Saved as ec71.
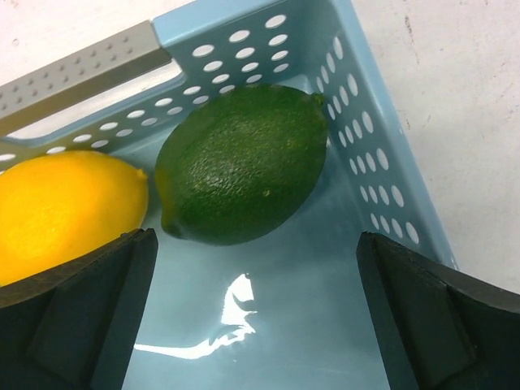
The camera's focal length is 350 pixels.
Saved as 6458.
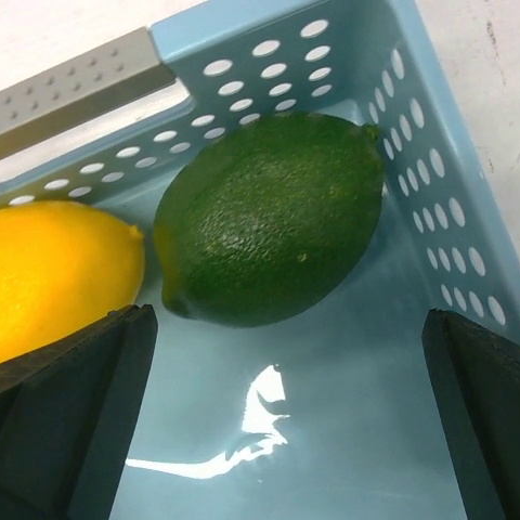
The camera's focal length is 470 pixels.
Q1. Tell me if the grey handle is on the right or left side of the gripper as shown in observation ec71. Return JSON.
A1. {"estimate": "left"}

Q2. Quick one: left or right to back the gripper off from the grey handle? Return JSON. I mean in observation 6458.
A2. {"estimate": "right"}

